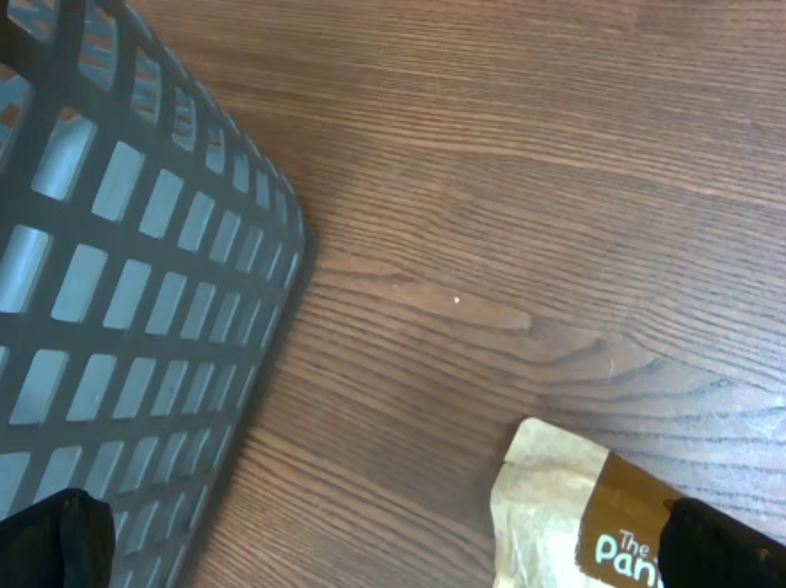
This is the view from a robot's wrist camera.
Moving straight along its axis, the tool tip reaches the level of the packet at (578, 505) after 5 inches.
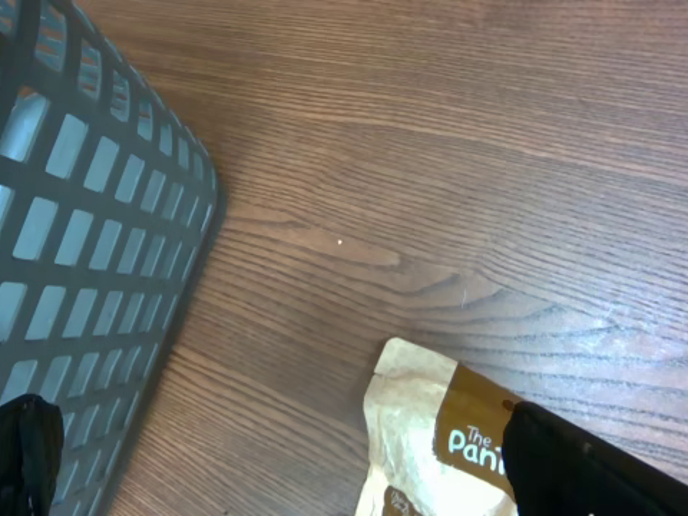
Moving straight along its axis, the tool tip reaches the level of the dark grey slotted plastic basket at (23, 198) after 4 inches.
